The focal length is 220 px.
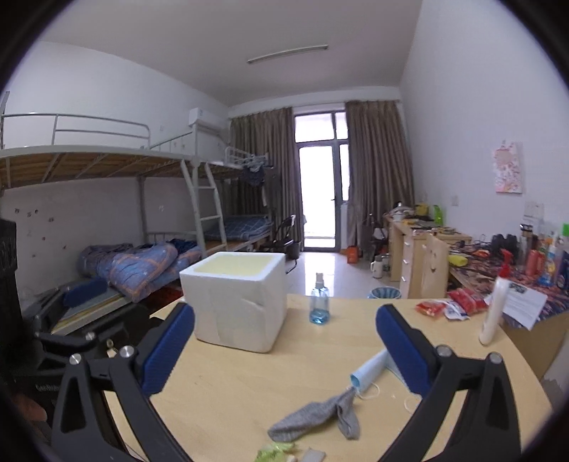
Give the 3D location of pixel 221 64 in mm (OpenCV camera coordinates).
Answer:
(-925, -2583, 2278)

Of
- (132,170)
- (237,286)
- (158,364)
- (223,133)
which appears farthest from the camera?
(223,133)

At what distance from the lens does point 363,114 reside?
10.029ft

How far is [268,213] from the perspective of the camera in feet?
12.35

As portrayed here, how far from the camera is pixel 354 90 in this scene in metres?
3.05

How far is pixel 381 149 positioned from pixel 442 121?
5.257ft

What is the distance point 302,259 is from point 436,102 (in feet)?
9.71

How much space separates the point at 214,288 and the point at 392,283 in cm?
242.2

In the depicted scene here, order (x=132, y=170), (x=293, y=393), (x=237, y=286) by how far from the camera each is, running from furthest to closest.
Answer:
(x=132, y=170) → (x=237, y=286) → (x=293, y=393)

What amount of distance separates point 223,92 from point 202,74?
737 millimetres

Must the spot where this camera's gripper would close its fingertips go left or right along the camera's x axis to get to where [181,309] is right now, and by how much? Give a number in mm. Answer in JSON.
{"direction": "left", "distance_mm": 52}

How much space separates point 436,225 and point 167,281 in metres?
2.64

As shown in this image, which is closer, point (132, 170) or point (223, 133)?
point (132, 170)

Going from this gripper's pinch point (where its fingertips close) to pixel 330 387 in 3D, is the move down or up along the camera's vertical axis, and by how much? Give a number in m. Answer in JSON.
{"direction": "down", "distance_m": 0.193}

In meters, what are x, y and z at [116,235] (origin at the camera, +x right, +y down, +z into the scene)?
(-1.900, -0.070, 1.932)

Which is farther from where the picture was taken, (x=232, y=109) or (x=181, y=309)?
(x=232, y=109)

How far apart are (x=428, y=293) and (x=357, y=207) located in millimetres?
2599

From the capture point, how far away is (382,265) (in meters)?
2.52

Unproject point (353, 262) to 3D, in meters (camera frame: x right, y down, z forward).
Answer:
(1.039, 0.309, 3.178)

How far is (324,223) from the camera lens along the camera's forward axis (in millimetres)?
3859

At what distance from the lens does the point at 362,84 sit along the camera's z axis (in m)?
2.90

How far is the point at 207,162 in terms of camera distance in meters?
2.08

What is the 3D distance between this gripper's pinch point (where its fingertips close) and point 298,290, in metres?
2.30

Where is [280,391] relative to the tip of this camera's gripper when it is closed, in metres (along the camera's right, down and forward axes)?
(-0.007, 0.196, 0.154)

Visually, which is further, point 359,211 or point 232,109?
point 232,109

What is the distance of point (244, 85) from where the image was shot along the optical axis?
3017 millimetres

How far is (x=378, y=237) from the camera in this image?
2833 mm
